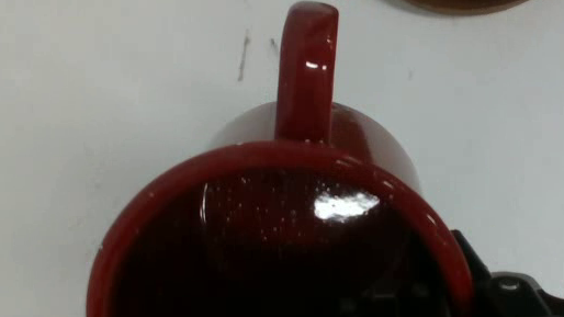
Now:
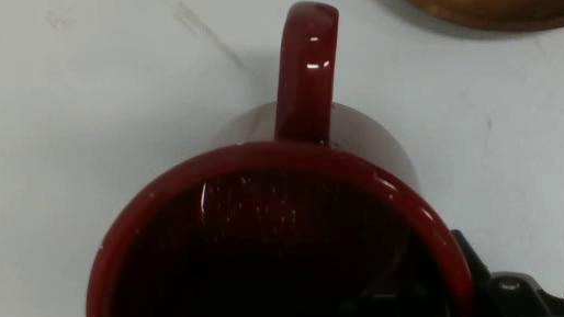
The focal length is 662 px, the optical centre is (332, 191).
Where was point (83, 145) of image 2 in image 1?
[117, 28]
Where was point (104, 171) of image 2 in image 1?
[127, 50]
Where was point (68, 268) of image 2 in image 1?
[82, 115]
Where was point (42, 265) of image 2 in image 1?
[63, 110]
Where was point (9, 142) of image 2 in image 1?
[64, 15]
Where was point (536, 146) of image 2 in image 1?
[438, 96]
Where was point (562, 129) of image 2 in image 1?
[459, 88]
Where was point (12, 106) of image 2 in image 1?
out of view
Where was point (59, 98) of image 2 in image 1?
out of view
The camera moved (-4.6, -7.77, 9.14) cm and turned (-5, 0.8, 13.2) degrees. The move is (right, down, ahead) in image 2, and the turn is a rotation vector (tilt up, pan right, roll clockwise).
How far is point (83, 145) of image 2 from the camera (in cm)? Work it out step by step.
In image 1: (117, 28)
Lens distortion: small
With the camera's turn undone = (117, 28) rotated by (5, -0.8, -13.2) degrees = (63, 21)
Shift in y = 21 - 145 = -124 px
Pixels from centre = 21 - 191 = -170 px
Depth = (focal length * move down - pixels from centre * move ahead) / shift = (662 * (-7.77) - (-170) * 9.14) / (-124) = (-5143.74 - (-1553.8)) / (-124) = -3589.94 / (-124) = 29.0 cm
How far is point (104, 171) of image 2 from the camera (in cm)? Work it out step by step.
In image 1: (127, 50)
Lens distortion: small
With the camera's turn undone = (127, 50) rotated by (5, -0.8, -13.2) degrees = (79, 41)
Shift in y = 41 - 171 = -130 px
Pixels from centre = 41 - 191 = -150 px
Depth = (focal length * move down - pixels from centre * move ahead) / shift = (662 * (-7.77) - (-150) * 9.14) / (-130) = (-5143.74 - (-1371)) / (-130) = -3772.74 / (-130) = 29.0 cm
